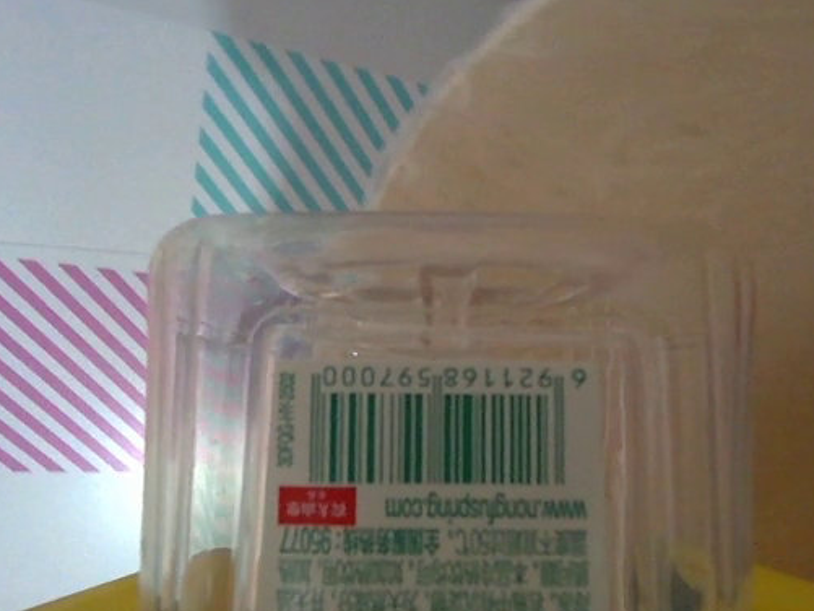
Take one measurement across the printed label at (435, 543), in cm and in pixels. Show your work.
Physical size ~ 3.2 cm
Edges: (264, 543), (605, 543)
Size in pixels = 605 - 264 = 341 px
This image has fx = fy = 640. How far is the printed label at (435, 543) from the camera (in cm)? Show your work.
Distance = focal length * physical size / size in pixels = 640 * 3.2 / 341 = 6.0 cm
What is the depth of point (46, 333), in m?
0.236
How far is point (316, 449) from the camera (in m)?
0.062
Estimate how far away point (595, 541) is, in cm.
6.1
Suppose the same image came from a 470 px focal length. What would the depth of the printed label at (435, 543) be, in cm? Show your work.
Distance = focal length * physical size / size in pixels = 470 * 3.2 / 341 = 4.4 cm
